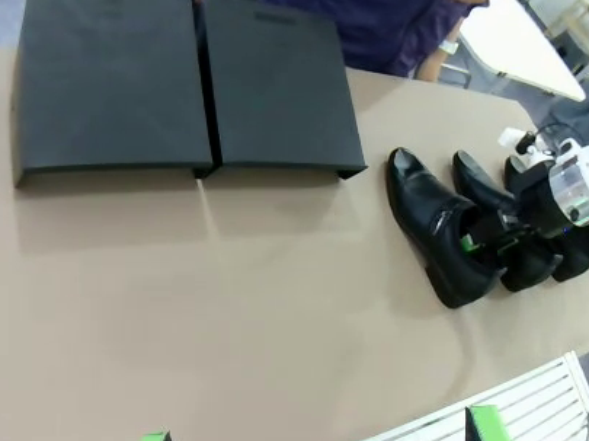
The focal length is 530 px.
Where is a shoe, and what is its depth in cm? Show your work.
Location: (429, 211)
Edge pixels: (411, 238), (473, 204)
Apparent span = √((473 − 411)² + (238 − 204)²) = 71 px
True span ≈ 10.4 cm
Depth = focal length × true span / apparent span = 530 × 10.4 / 71 = 77.6 cm
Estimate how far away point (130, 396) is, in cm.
49.2
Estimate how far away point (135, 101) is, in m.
0.54
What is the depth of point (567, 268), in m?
0.91
